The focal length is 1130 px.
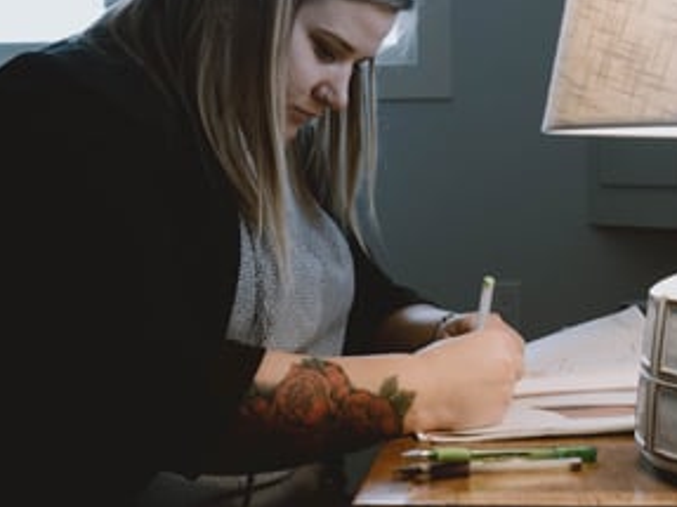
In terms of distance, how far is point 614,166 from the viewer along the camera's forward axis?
2305 mm

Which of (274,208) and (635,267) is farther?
(635,267)

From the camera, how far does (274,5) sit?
1033mm

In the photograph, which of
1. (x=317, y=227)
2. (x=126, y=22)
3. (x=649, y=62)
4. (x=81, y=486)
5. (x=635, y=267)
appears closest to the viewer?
(x=649, y=62)

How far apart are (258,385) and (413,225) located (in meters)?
1.60

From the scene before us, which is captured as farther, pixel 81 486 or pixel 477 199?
pixel 477 199

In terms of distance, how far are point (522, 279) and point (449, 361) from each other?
1.57 metres

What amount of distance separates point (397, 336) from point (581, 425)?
22.5 inches

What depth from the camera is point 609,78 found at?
2.01ft

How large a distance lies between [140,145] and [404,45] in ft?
5.16

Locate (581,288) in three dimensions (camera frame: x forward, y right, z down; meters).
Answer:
(2.43, 0.52, 0.08)

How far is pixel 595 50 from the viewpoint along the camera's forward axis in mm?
625

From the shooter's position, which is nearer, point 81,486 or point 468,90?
point 81,486

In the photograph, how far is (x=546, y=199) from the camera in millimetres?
2432

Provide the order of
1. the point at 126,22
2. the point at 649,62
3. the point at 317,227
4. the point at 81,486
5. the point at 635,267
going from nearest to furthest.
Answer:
the point at 649,62, the point at 81,486, the point at 126,22, the point at 317,227, the point at 635,267

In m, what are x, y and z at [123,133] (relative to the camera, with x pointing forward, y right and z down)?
(0.89, -0.17, -0.09)

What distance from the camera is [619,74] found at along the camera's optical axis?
61cm

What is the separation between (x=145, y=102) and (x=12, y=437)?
29 cm

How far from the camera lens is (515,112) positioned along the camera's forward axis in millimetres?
2421

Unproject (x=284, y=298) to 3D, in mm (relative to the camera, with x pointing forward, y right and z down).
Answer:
(1122, -54, 44)

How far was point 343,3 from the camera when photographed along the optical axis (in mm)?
1099

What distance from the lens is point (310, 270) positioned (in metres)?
1.21

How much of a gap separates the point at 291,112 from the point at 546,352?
1.19ft
